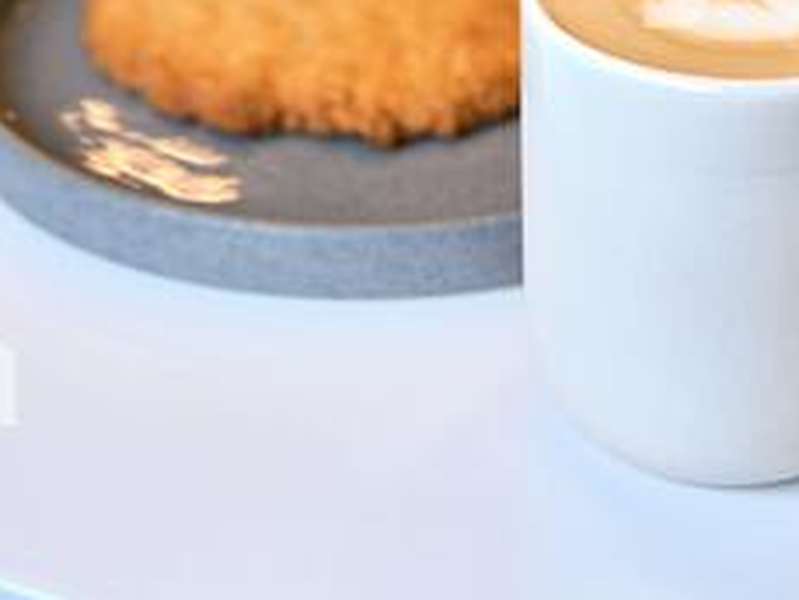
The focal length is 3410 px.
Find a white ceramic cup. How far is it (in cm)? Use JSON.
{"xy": [727, 249], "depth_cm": 62.1}
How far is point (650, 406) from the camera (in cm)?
63.9
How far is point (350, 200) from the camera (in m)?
0.723
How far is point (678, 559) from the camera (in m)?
0.637
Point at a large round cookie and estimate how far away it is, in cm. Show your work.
Position in the image: (301, 26)
Opposite edges: (88, 1), (518, 36)
Apparent size = sqrt((518 - 88)**2 + (36 - 1)**2) = 431 px
Actual size ~ 9.5 cm
Depth = focal length * actual size / apparent size = 3410 * 9.5 / 431 = 75.2 cm
